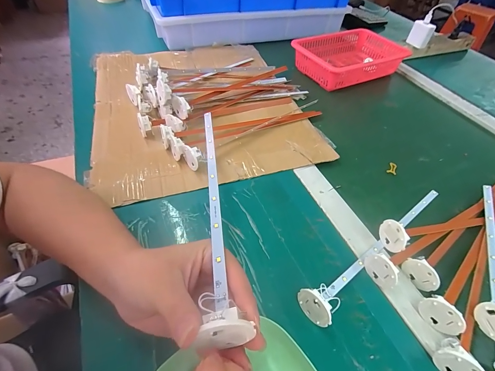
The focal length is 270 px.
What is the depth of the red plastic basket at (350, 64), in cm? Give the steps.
Opposite edges: (297, 69), (409, 49)
Real size ≈ 27.6 cm
Size in pixels = √((409 - 297)² + (69 - 49)²) = 114 px
Depth = focal length · real size / size in pixels = 270 · 27.6 / 114 = 65.4 cm
